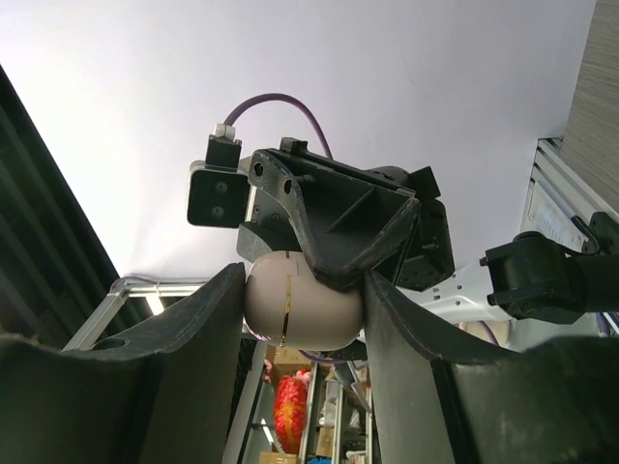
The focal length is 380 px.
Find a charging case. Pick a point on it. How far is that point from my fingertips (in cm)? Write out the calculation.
Where the fingertips would meet: at (303, 277), depth ≈ 14.9 cm
Charging case: at (293, 311), depth ≈ 13.1 cm
Ahead = object depth - fingertip depth = 13.1 - 14.9 = -1.8 cm
Right of the fingertips ≈ -0.3 cm
Down from the fingertips ≈ 1.0 cm
Total distance = sqrt(ahead^2 + right^2 + down^2) = sqrt((-1.8)^2 + (-0.3)^2 + 1.0^2) = 2.1 cm
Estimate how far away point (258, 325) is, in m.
0.133
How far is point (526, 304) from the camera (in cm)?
38.5
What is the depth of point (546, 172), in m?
0.610
